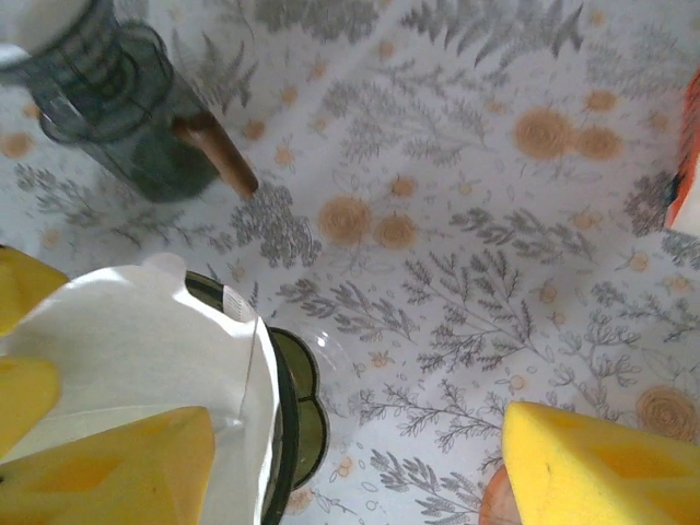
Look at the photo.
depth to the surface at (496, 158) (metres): 0.338
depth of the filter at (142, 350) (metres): 0.157
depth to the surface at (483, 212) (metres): 0.328
